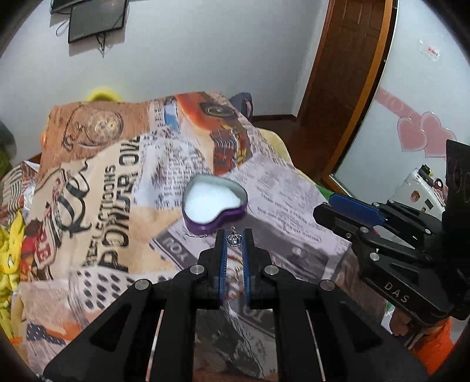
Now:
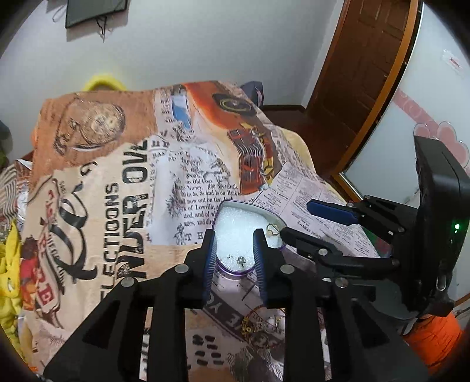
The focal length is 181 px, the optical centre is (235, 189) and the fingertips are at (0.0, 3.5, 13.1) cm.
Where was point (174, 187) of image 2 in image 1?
[158, 167]
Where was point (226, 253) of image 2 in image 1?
[193, 210]
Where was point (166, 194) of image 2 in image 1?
[151, 170]
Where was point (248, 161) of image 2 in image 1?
[222, 151]
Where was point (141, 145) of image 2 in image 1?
[135, 139]
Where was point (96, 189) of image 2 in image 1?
[98, 170]
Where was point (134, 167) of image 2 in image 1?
[129, 154]
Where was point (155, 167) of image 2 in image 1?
[144, 153]
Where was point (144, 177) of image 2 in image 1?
[136, 161]
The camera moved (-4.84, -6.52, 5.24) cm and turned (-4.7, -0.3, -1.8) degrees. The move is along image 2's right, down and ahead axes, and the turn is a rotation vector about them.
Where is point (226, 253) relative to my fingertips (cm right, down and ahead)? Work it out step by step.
Same point in image 1: (193, 210)
Lens distortion: small
Corrected for the turn = (193, 210) rotated by (4.7, 0.3, 1.8) degrees = (194, 194)
Disparity in y = 194 - 253 = -59 px
Pixels from centre = 194 - 189 = 5 px
Depth = (focal length * move down - pixels from centre * move ahead) / disparity = (181 * (-6.52) - 5 * 5.24) / (-59) = (-1180.12 - 26.2) / (-59) = -1206.32 / (-59) = 20.4 cm
Right of the camera ~ -1.1 cm
Down from the camera ~ 7.5 cm
Offset = (right, down, depth) - fingertips = (-1.1, 7.5, 20.4) - (0.0, 3.5, 13.1) = (-1.1, 4.0, 7.3) cm
If I closed now, would that point be between the fingertips? no
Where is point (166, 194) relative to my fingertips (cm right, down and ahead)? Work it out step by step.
Same point in image 1: (151, 170)
Lens distortion: small
Corrected for the turn = (151, 170) rotated by (4.7, 0.3, 1.8) degrees = (152, 152)
Disparity in y = 152 - 194 = -42 px
Pixels from centre = 152 - 189 = -37 px
Depth = (focal length * move down - pixels from centre * move ahead) / disparity = (181 * (-6.52) - (-37) * 5.24) / (-42) = (-1180.12 - (-193.88)) / (-42) = -986.24 / (-42) = 23.5 cm
Right of the camera ~ -9.5 cm
Down from the camera ~ 0.6 cm
Offset = (right, down, depth) - fingertips = (-9.5, 0.6, 23.5) - (0.0, 3.5, 13.1) = (-9.5, -2.9, 10.4) cm
If I closed now, would that point be between the fingertips? no
